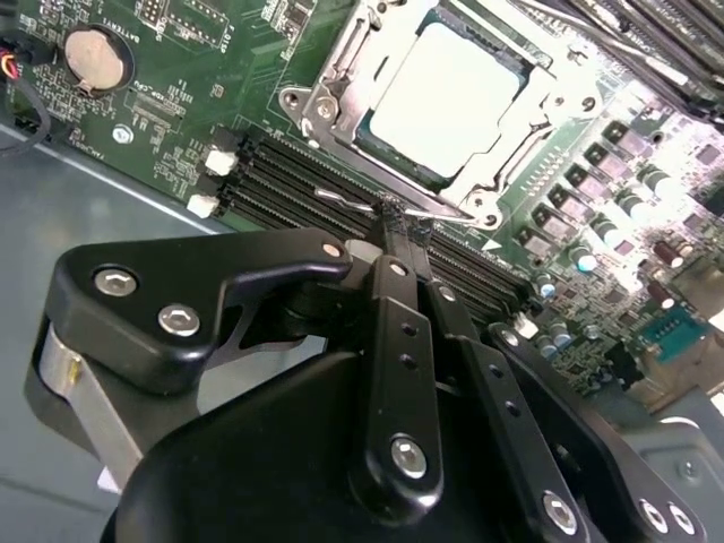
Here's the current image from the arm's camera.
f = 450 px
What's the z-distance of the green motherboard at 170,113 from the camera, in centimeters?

17.1 centimetres.

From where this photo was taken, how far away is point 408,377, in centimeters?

7.8 centimetres.

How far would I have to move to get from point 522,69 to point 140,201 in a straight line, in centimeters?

15.3 centimetres.

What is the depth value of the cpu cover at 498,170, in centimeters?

17.3 centimetres.

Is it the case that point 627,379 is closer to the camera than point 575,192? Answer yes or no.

No.

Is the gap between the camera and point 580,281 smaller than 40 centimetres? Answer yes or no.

Yes.

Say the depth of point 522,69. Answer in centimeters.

15.3 centimetres.

